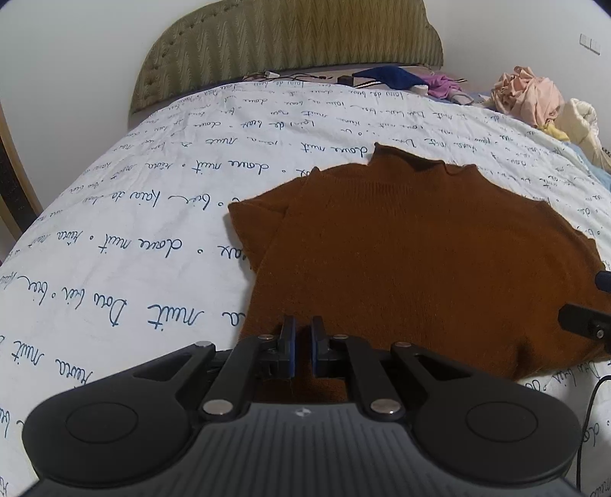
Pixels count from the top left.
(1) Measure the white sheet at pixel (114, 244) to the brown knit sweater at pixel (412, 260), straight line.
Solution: 10.7 inches
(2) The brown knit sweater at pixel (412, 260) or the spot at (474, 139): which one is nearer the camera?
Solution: The brown knit sweater at pixel (412, 260)
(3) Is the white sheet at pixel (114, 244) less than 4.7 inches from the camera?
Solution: No
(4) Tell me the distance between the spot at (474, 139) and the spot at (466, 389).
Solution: 21.1 inches
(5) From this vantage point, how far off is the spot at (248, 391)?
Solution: 2.7 inches
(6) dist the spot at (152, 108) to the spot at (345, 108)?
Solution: 26.8 inches
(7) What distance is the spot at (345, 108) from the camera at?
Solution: 19.2 inches
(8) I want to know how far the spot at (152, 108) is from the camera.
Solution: 30.4 inches
